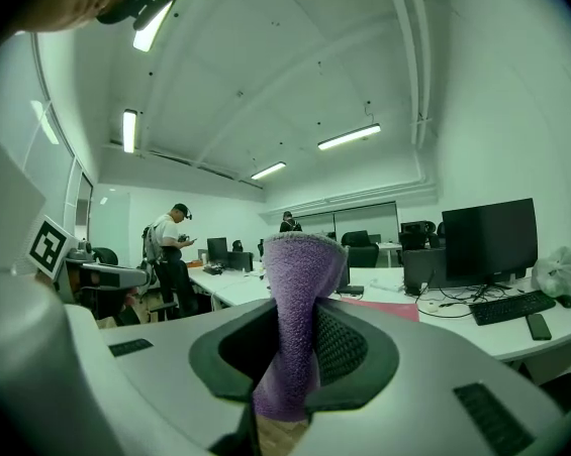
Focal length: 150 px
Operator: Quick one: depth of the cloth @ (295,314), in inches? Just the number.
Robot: 3.5
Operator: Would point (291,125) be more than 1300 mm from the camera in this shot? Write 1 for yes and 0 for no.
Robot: 1
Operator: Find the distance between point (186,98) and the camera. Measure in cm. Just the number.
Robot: 190.6
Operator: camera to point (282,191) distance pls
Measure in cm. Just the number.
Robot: 520.4
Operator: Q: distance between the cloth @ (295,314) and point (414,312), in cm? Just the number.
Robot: 81.0
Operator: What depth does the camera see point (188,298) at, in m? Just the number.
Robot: 1.383
